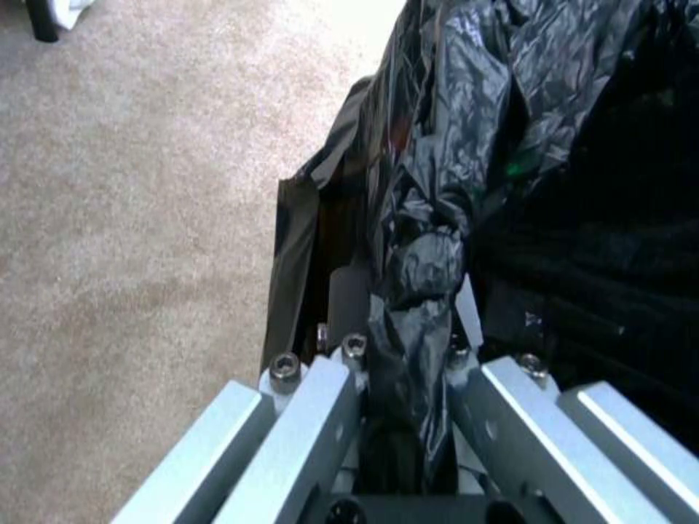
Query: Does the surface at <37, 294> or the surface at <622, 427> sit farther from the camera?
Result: The surface at <37, 294>
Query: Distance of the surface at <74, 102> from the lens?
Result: Approximately 46.1 centimeters
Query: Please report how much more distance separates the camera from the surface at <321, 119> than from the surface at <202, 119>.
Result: Approximately 9.1 centimeters
